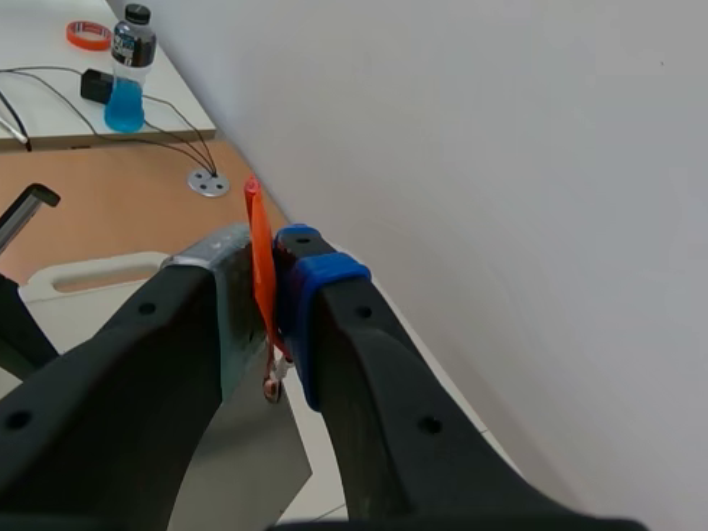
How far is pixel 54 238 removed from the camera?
2.521ft

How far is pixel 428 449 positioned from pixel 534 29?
60.8 cm

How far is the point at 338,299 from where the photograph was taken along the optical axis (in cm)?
9.5

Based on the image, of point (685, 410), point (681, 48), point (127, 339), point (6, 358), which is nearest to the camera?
point (127, 339)

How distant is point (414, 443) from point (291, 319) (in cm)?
5.1

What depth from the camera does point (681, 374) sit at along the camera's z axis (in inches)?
21.67

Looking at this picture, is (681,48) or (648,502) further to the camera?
(648,502)

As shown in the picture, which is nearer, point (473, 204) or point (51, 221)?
point (473, 204)

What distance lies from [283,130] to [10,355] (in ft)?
2.476

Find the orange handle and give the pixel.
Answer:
[257, 215]

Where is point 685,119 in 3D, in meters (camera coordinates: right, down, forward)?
(0.291, -0.129, 0.498)

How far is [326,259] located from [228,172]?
947 millimetres

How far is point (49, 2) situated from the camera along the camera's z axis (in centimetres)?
116.0

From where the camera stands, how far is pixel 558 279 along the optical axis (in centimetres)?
62.4

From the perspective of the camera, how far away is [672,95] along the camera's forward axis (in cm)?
50.1

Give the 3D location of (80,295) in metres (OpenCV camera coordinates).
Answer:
(-0.237, 0.026, 0.477)

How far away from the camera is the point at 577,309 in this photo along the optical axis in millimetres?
614

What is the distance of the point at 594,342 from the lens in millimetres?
608
